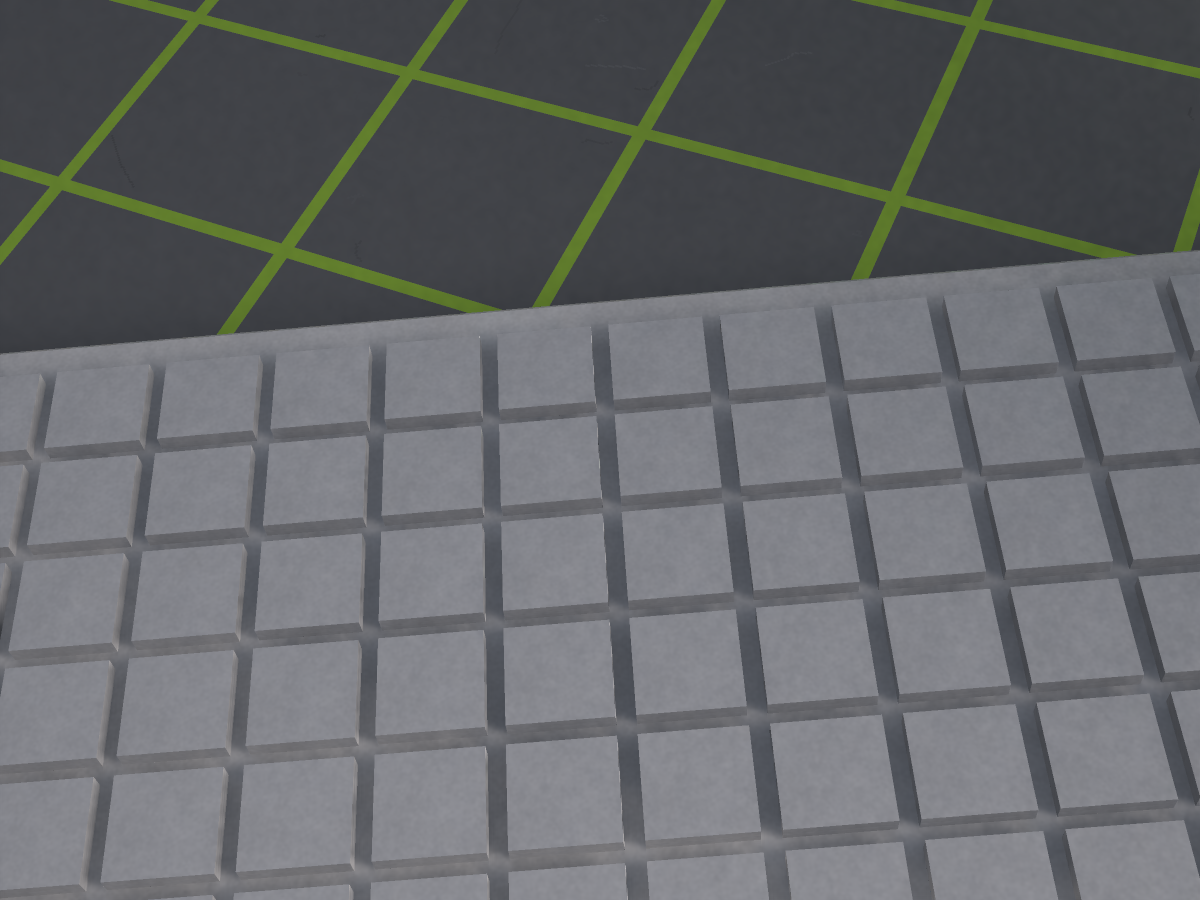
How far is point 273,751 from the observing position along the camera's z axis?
0.785ft

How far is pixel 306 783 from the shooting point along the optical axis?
23.3 centimetres

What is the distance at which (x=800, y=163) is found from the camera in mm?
319

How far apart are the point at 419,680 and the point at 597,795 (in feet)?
0.107

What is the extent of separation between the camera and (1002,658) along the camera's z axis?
0.237 meters

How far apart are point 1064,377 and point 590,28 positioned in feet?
0.443

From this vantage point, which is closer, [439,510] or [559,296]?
[439,510]

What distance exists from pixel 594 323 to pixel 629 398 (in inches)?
0.78

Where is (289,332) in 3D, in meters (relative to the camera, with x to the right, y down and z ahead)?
(-0.054, -0.021, 0.286)

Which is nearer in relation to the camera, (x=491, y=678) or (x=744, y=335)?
(x=491, y=678)

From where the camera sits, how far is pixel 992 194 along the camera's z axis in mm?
311

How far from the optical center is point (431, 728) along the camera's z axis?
0.237m

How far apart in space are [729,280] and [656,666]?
91 mm

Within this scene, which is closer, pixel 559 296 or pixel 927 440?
pixel 927 440

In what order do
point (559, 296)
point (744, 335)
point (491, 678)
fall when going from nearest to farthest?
point (491, 678) → point (744, 335) → point (559, 296)

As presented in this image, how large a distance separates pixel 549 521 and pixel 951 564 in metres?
0.062

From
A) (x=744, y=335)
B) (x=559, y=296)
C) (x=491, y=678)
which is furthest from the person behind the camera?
(x=559, y=296)

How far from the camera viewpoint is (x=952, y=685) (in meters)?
0.235

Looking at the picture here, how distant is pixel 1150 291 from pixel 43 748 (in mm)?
191

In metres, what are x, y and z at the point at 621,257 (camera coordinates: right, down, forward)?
(0.004, -0.036, 0.309)

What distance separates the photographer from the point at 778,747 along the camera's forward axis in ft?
0.759

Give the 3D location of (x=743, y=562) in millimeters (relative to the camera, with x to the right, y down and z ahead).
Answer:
(22, 17, 252)

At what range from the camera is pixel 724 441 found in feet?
0.872
